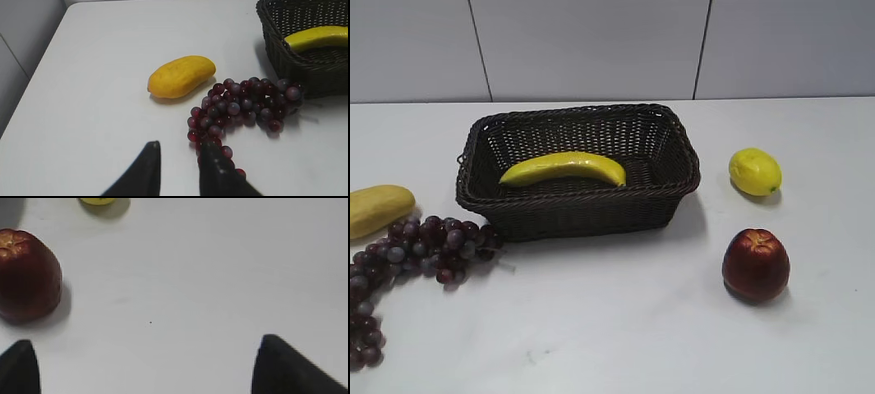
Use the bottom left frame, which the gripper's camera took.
**distance left right from fingers to the dark red apple seen at (x=19, y=275)?**
Probably 103 mm left.

**Determine if the end effector, advanced 100 mm along its pointing direction, would still be short of the dark red apple seen at (x=19, y=275).**
Yes

